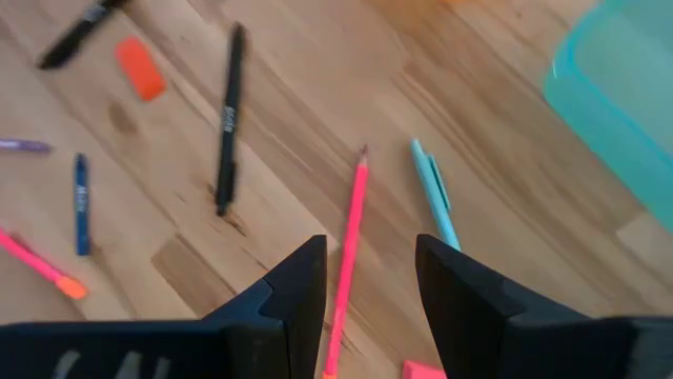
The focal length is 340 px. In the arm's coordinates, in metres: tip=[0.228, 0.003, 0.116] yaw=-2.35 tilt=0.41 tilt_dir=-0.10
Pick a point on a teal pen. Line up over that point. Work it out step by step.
Teal pen: at (433, 195)
Going straight down, the gripper lands at: (409, 209)
Error right in the image ~ 0.016 m
Error up in the image ~ 0.011 m
Image right, in the arm's axes = (cos(yaw), sin(yaw)) = (cos(-2.35), sin(-2.35)) = (-0.703, -0.711)
Image up, in the arm's axes = (-sin(yaw), cos(yaw)) = (0.711, -0.703)
Move = error right * image right + error up * image up = 0.016 * (-0.703, -0.711) + 0.011 * (0.711, -0.703) = (-0.003, -0.019) m
New position = tip + move = (0.228, 0.003) + (-0.003, -0.019) = (0.225, -0.016) m
Length of the move = sqrt((-0.003)**2 + (-0.019)**2) = 0.019 m
Lined up before the move (within 0.02 m)? 0.019 < 0.02, so yes
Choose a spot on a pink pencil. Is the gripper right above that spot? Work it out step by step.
Pink pencil: at (350, 242)
Going straight down, the gripper lands at: (409, 209)
Error right in the image ~ -0.041 m
Error up in the image ~ -0.024 m
Image right, in the arm's axes = (cos(yaw), sin(yaw)) = (cos(-2.35), sin(-2.35)) = (-0.703, -0.711)
Image up, in the arm's axes = (-sin(yaw), cos(yaw)) = (0.711, -0.703)
Move = error right * image right + error up * image up = -0.041 * (-0.703, -0.711) + (-0.024) * (0.711, -0.703) = (0.012, 0.046) m
New position = tip + move = (0.228, 0.003) + (0.012, 0.046) = (0.240, 0.049) m
Length of the move = sqrt(0.012**2 + 0.046**2) = 0.048 m
Lined up (within 0.02 m)? 0.048 >= 0.02, so no
